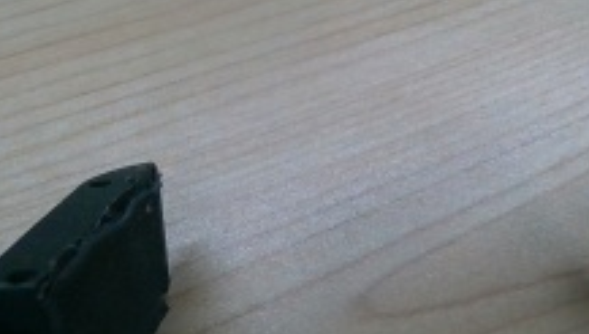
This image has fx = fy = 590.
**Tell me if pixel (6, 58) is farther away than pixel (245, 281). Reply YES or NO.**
YES

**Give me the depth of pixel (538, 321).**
9.8 centimetres

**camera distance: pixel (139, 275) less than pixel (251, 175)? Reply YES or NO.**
YES

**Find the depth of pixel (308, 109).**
12.2 centimetres

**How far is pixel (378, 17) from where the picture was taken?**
13.2 centimetres

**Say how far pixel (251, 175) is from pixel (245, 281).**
2.1 centimetres

